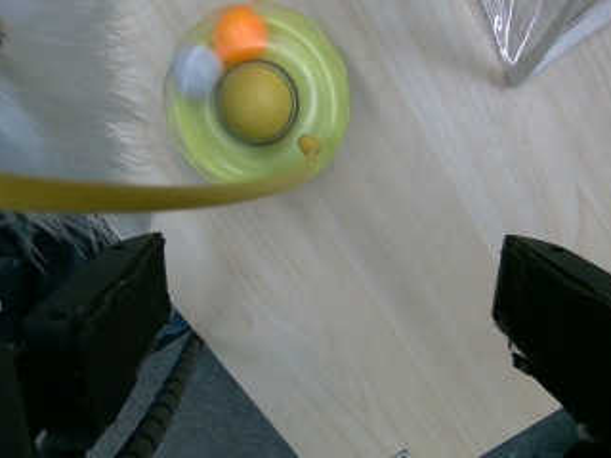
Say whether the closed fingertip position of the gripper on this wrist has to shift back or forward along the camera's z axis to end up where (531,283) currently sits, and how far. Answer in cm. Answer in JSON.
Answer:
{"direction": "back", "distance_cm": 2.8}

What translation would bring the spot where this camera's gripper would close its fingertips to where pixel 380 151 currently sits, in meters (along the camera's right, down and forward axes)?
(0.039, -0.053, 0.139)

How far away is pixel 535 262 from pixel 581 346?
1.7 centimetres

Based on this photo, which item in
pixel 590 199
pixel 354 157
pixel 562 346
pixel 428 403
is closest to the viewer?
pixel 562 346

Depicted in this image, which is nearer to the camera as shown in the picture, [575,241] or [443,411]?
[575,241]

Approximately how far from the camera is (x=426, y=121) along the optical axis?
25.0 centimetres

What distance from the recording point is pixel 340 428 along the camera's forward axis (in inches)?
11.62

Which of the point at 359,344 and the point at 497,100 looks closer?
the point at 497,100

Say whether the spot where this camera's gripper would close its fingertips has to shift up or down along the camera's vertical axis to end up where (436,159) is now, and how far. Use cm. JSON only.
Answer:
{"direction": "up", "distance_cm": 4.9}

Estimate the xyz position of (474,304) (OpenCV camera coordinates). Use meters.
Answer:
(0.114, 0.051, 0.283)

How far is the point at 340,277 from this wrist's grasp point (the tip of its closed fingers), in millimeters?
158

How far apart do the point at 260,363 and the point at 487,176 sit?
0.623 ft

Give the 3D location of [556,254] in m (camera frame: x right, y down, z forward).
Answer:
(0.050, 0.005, 0.083)

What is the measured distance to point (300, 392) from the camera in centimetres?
28.5

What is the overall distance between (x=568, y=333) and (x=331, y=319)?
0.672 ft

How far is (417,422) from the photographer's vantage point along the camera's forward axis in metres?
0.301

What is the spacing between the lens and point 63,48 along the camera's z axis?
0.722ft

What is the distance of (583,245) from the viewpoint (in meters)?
0.281

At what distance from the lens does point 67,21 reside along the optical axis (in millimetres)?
217

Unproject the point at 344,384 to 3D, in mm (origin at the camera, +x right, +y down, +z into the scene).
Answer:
(27, 107, 287)

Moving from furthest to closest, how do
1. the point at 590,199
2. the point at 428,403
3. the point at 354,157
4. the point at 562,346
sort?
the point at 428,403, the point at 590,199, the point at 354,157, the point at 562,346

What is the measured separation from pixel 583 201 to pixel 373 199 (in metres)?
0.141

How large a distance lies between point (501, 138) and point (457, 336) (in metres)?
0.134

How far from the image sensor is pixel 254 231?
25.5 centimetres

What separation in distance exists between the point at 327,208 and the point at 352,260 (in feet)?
0.123

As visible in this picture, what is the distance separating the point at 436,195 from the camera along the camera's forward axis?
0.859 ft
